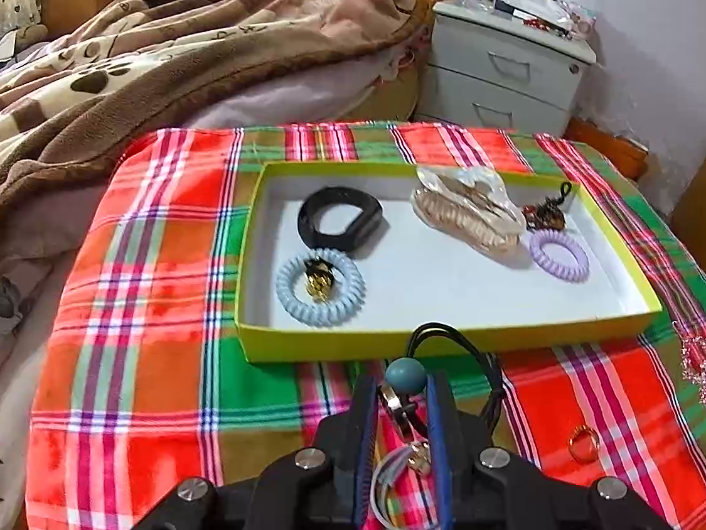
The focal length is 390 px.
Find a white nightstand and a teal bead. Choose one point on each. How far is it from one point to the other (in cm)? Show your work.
White nightstand: at (497, 71), depth: about 81.4 cm
Teal bead: at (406, 374), depth: about 12.1 cm
Gap across the image: about 59.2 cm
Depth gap = 81.4 - 12.1 = 69.3 cm
Distance = sqrt(gap across the image^2 + depth gap^2) = sqrt(59.2^2 + 69.3^2) = 91.1 cm
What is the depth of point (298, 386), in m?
0.196
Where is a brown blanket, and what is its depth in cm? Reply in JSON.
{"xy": [177, 46], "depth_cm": 61.5}
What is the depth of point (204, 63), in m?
0.440
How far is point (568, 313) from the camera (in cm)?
26.0
